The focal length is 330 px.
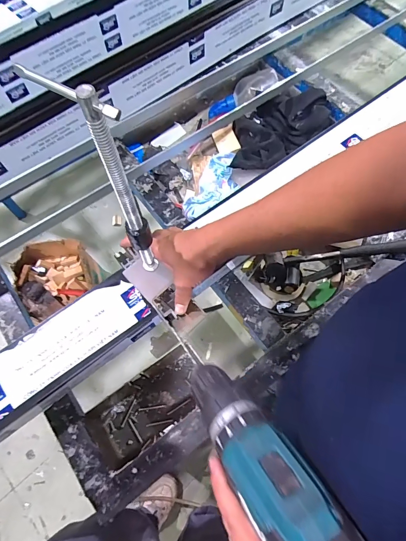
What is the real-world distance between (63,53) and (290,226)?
2.336ft

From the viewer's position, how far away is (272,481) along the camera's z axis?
0.228 meters

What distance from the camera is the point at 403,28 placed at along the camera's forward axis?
86.2cm

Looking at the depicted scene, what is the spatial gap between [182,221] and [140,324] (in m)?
0.223

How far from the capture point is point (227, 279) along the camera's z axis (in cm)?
58.4

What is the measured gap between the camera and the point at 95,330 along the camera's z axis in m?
0.501

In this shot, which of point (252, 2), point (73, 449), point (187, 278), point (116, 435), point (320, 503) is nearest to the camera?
point (320, 503)

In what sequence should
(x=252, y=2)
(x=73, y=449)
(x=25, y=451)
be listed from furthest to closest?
1. (x=25, y=451)
2. (x=252, y=2)
3. (x=73, y=449)

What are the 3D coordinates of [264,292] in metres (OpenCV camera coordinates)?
(0.123, 0.044, 0.660)

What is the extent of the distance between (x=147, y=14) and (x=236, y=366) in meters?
1.180

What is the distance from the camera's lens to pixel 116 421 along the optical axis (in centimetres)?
59.6

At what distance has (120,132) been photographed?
0.755m

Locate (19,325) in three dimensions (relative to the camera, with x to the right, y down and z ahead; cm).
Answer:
(-31.4, 9.4, 56.3)

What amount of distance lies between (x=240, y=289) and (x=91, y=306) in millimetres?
250

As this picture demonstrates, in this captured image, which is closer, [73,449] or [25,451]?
[73,449]

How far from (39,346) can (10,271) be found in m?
0.876

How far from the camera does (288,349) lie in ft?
1.762

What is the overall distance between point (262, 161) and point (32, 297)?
3.239 ft

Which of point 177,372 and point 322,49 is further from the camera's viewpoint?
point 322,49

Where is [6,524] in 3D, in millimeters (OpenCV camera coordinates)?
(-679, 881, 1138)

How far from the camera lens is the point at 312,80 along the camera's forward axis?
0.786 meters

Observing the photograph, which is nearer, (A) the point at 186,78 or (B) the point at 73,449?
(B) the point at 73,449

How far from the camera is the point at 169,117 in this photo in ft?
2.764
